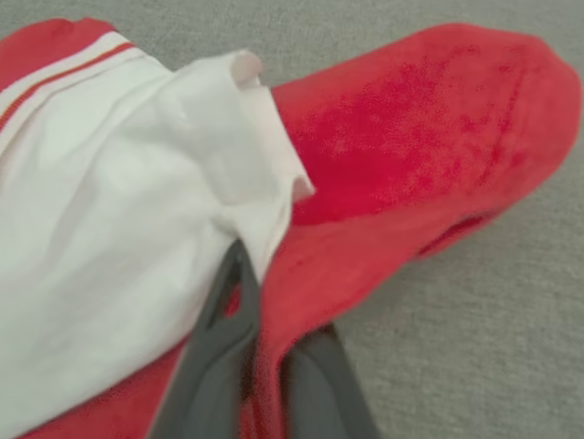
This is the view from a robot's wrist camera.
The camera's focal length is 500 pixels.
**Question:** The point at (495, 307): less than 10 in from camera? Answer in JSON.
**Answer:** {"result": true}

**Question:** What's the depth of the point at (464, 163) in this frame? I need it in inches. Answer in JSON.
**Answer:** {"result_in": 5.3}

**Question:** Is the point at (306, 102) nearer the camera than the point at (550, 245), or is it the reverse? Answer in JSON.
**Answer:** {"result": "point at (306, 102)"}

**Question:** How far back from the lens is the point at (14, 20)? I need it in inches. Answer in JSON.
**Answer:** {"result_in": 8.5}

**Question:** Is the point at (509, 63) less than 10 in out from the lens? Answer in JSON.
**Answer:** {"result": true}

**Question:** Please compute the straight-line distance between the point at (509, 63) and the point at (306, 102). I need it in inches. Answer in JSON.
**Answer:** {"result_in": 2.2}

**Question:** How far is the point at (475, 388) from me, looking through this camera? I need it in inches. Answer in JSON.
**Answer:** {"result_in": 5.3}

